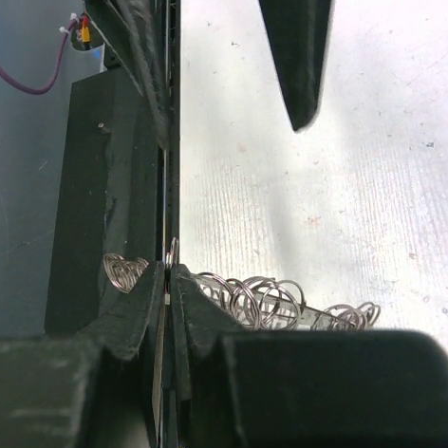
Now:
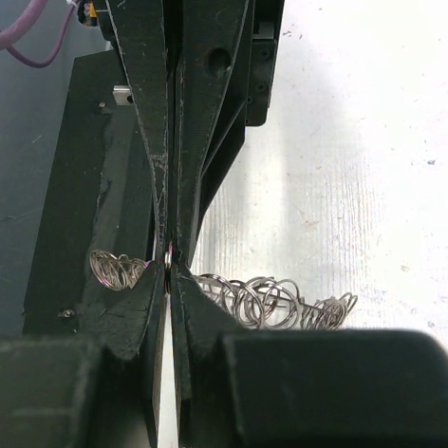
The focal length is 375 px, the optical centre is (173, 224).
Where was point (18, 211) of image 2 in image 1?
[32, 236]
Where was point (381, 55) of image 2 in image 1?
[368, 42]
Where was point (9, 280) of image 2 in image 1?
[28, 304]
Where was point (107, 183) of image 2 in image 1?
[112, 201]
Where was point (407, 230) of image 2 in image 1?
[412, 216]
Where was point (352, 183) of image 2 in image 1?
[351, 175]
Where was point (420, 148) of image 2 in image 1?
[417, 132]
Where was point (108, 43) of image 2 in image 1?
[102, 64]
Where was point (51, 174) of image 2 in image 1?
[59, 197]
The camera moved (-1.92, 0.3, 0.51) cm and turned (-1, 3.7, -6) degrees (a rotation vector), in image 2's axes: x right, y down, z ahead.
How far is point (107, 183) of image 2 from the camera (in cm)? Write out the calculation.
In image 1: (112, 201)
Lens distortion: small
Corrected for the turn = (112, 201) rotated by (1, -3.7, 6) degrees = (90, 186)
Shift in x = 90 − 107 = -17 px
Pixels from centre = 90 − 173 = -83 px
Depth = (focal length × move right − pixels from centre × move ahead) ÷ shift = (375 × (-1.92) − (-83) × 0.51) ÷ (-17) = (-720 − (-42.33)) ÷ (-17) = -677.67 ÷ (-17) = 39.9 cm
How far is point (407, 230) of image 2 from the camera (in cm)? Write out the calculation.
In image 1: (412, 216)
Lens distortion: small
Corrected for the turn = (412, 216) rotated by (1, -3.7, 6) degrees = (379, 233)
Shift in x = 379 − 407 = -28 px
Pixels from centre = 379 − 173 = 206 px
Depth = (focal length × move right − pixels from centre × move ahead) ÷ shift = (375 × (-1.92) − 206 × 0.51) ÷ (-28) = (-720 − 105.06) ÷ (-28) = -825.06 ÷ (-28) = 29.5 cm
